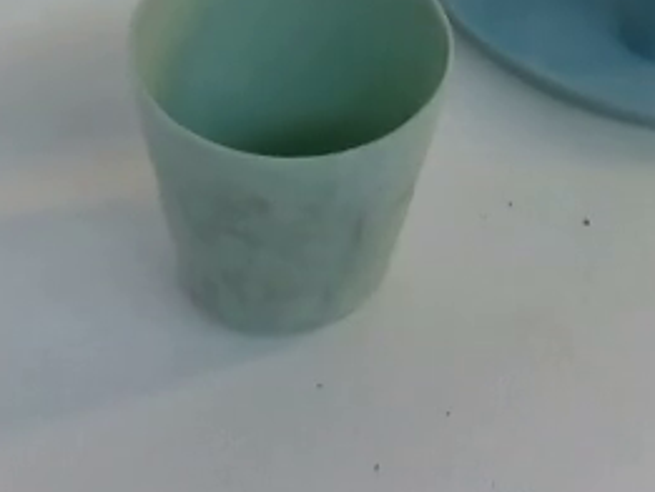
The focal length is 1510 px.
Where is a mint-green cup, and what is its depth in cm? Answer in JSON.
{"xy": [289, 56], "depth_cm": 41.5}
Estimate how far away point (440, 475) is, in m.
0.385
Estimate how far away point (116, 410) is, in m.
0.395
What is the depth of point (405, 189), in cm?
38.0
